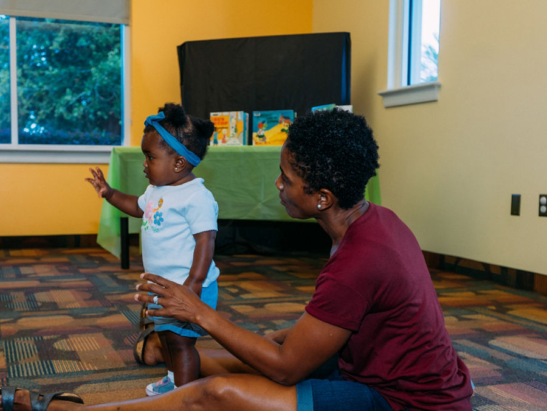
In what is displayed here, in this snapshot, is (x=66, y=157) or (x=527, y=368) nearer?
(x=527, y=368)

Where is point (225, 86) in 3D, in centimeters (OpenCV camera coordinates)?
(-34, -84, 425)

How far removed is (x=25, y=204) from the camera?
4374mm

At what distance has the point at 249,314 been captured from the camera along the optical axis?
2.47m

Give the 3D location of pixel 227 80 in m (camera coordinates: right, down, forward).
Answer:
(-0.33, -0.88, 4.24)

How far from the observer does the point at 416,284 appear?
100 cm

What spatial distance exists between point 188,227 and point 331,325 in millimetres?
673

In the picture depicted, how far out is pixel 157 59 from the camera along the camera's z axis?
15.2 feet

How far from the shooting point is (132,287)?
3.02m

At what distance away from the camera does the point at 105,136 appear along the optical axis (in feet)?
15.3

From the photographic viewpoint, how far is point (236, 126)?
11.8ft

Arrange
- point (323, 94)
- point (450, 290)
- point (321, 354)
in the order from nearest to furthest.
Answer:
point (321, 354) → point (450, 290) → point (323, 94)

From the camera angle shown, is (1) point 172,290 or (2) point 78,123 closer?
(1) point 172,290

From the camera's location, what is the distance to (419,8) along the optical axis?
3.88 meters

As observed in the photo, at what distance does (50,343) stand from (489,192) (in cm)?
238

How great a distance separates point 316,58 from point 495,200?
1537 millimetres

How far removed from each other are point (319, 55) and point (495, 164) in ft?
4.67

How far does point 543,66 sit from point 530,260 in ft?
3.11

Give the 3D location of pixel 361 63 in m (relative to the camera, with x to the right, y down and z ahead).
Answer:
(0.63, -1.02, 4.38)

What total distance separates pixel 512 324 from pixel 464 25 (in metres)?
1.80

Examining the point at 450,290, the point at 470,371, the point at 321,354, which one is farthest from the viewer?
the point at 450,290

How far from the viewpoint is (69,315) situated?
239 centimetres

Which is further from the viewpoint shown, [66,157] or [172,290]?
[66,157]
